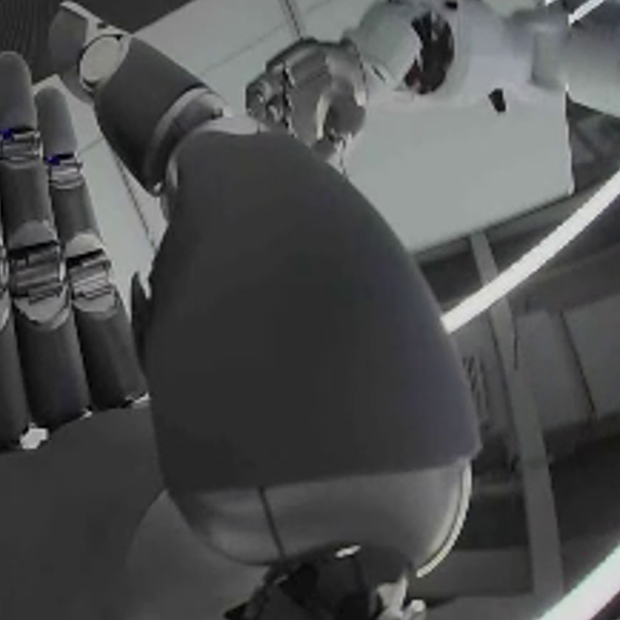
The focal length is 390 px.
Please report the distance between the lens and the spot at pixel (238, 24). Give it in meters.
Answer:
1.41m.
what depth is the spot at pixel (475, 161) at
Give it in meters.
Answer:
1.64m.
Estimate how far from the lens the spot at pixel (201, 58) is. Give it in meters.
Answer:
1.49m.
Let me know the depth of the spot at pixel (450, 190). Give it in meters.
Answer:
1.72m.
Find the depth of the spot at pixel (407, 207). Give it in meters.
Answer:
1.78m.
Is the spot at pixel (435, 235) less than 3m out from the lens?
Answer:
Yes.
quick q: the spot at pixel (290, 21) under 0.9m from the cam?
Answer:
No.
